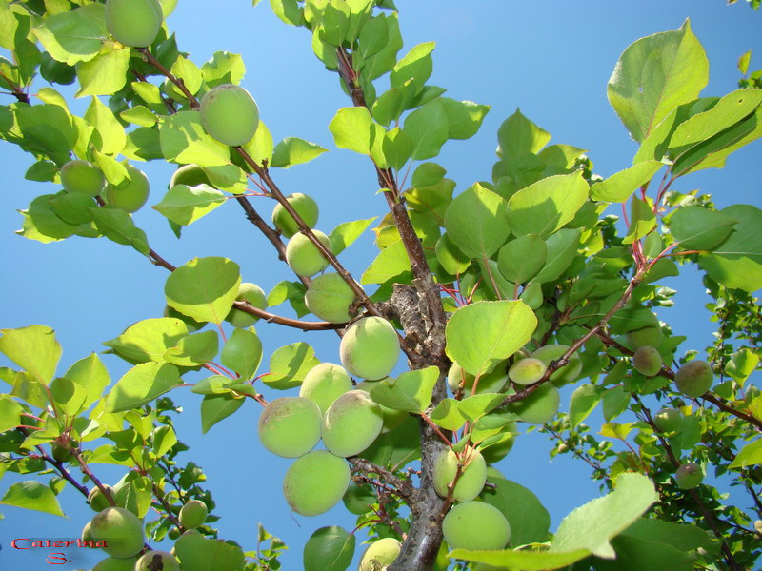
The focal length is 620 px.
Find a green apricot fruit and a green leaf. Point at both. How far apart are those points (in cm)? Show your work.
Green apricot fruit: at (475, 526), depth: about 33.4 cm
Green leaf: at (657, 78), depth: about 35.8 cm
Difference in the image plane: about 27.2 cm
Depth difference = 35.8 - 33.4 = 2.4 cm
Total distance = sqrt(difference in the image plane^2 + depth difference^2) = sqrt(27.2^2 + 2.4^2) = 27.3 cm
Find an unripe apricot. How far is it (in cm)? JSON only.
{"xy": [315, 482], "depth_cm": 35.7}
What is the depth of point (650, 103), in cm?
36.7
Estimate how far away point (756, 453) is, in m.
0.432
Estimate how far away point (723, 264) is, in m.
0.398
